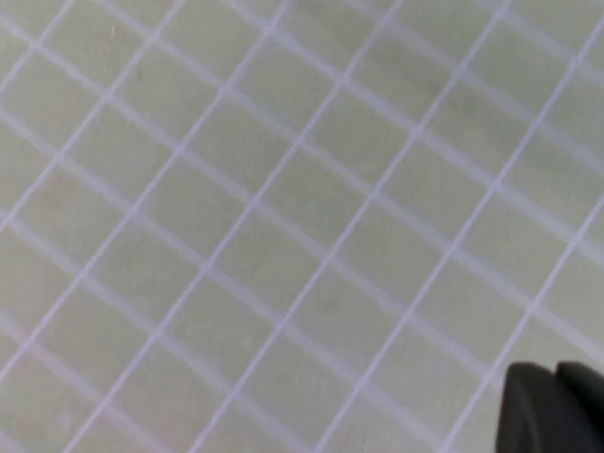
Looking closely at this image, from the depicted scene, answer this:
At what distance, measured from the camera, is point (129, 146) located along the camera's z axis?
349mm

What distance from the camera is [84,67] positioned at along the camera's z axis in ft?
1.168

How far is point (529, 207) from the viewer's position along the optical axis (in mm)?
351

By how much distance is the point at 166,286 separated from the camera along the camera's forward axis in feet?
1.101

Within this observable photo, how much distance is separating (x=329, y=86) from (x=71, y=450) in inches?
8.99

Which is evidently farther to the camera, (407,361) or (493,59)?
(493,59)

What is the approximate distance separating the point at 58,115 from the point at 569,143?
0.274 metres

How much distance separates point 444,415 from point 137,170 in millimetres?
202

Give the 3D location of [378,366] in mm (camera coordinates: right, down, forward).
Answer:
(39, 71, 332)

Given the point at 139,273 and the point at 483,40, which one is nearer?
the point at 139,273

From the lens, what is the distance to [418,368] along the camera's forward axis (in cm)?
33.2

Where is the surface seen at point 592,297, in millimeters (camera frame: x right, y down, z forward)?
(150, 37, 343)

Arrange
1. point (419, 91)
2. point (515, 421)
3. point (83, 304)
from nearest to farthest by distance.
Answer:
1. point (515, 421)
2. point (83, 304)
3. point (419, 91)

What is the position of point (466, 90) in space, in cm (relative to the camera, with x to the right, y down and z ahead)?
(8.9, -7.4, 36.1)

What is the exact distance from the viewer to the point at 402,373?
1.088 feet

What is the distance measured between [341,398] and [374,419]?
0.019 m

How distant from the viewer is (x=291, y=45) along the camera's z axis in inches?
14.28

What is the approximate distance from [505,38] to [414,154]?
0.084 m

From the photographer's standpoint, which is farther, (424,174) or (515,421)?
(424,174)

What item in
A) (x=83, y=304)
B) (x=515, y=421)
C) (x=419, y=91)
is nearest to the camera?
(x=515, y=421)

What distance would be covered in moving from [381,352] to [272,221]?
0.088 metres

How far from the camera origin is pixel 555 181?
354 millimetres

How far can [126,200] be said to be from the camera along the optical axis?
343 millimetres
